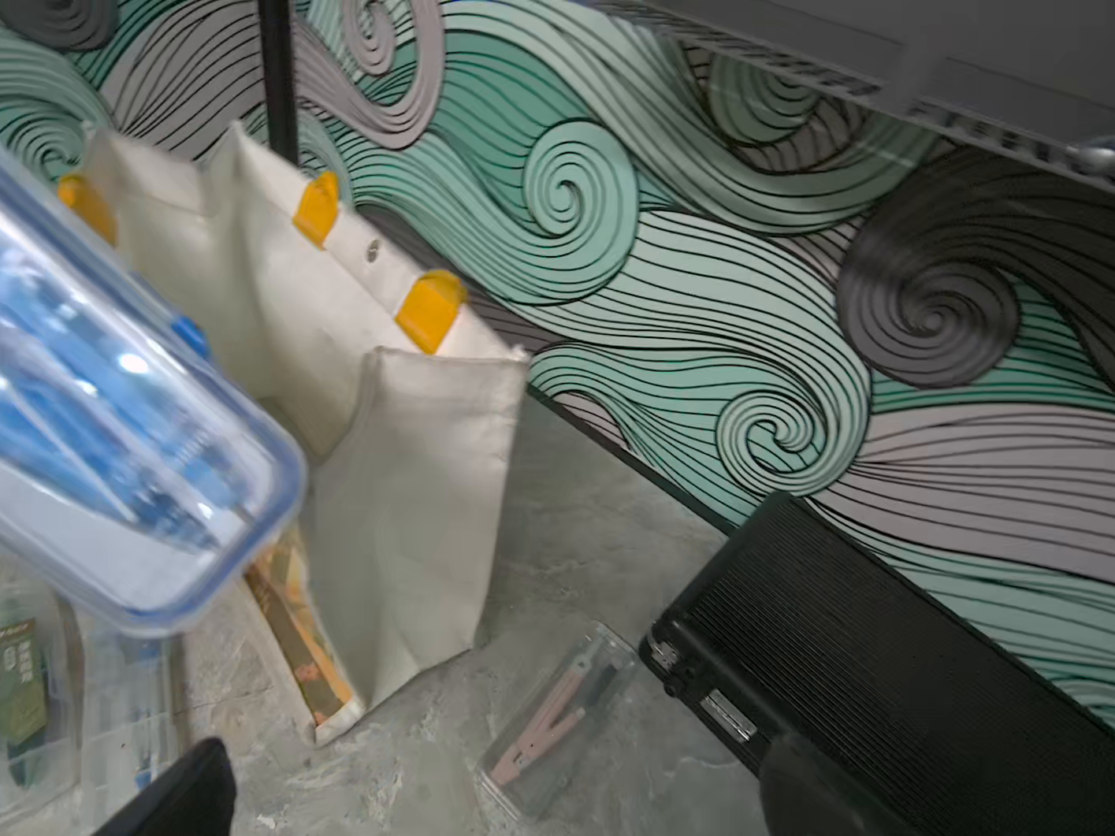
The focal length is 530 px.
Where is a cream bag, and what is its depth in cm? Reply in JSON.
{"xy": [412, 459], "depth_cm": 26.5}
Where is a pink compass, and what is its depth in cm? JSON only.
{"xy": [553, 719], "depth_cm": 37.3}
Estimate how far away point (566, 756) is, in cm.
35.9
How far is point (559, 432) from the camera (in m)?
0.569
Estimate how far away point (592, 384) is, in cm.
59.1
